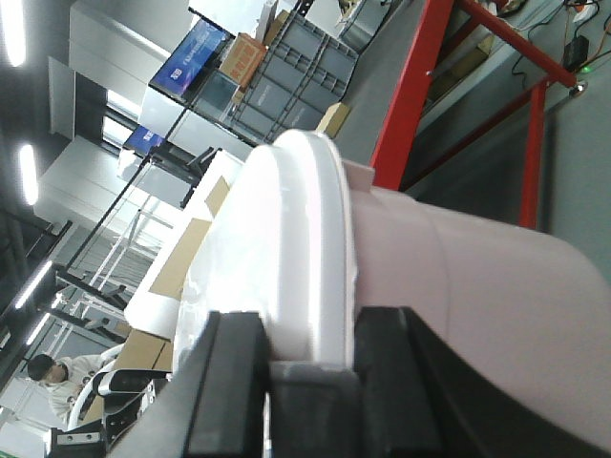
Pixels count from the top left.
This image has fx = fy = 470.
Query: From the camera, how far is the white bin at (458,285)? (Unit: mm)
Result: 139 millimetres
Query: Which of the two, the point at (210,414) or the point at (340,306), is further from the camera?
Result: the point at (340,306)
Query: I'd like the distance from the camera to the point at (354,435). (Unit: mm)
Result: 83 millimetres
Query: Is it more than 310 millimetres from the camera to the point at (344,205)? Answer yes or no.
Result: no
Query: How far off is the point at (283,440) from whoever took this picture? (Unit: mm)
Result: 82 millimetres
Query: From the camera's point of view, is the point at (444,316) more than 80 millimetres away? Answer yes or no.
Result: yes
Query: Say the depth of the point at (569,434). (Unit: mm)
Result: 70 millimetres
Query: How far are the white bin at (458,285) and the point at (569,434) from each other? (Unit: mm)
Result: 70 millimetres
